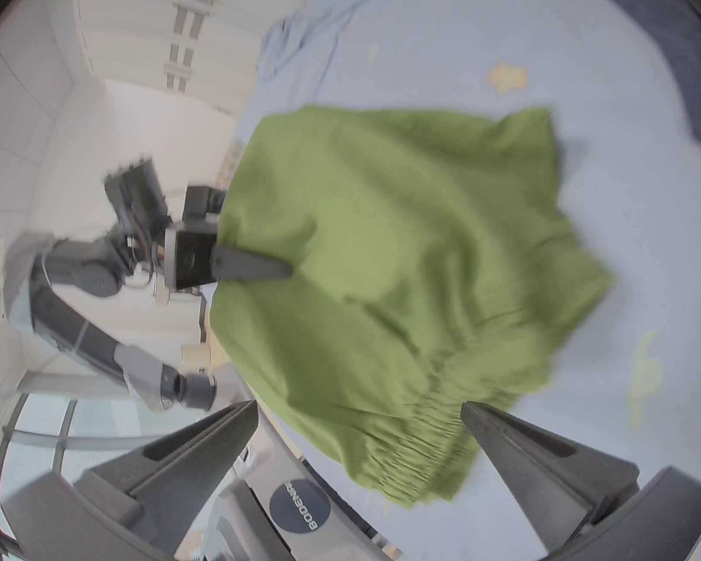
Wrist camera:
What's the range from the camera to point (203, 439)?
That's 5.0 cm.
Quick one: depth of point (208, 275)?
16.8 cm, roughly.
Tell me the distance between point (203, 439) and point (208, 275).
My estimate is 14.9 cm.
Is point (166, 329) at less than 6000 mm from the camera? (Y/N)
Y
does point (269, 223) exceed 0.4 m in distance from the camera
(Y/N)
N
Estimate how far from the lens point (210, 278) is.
Around 16.9 cm.
